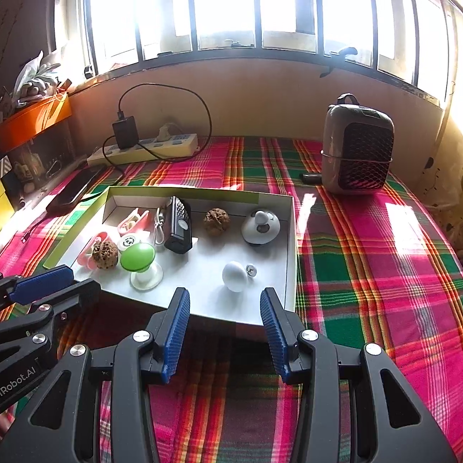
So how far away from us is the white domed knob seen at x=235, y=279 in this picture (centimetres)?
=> about 17.6 cm
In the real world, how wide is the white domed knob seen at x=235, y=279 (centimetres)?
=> about 2.4 cm
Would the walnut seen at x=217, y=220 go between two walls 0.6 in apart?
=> no
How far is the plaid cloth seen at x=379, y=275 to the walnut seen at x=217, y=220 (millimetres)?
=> about 184 mm
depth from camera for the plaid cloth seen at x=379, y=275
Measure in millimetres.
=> about 186 mm
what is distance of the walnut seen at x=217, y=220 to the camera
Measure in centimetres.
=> about 22.1 cm
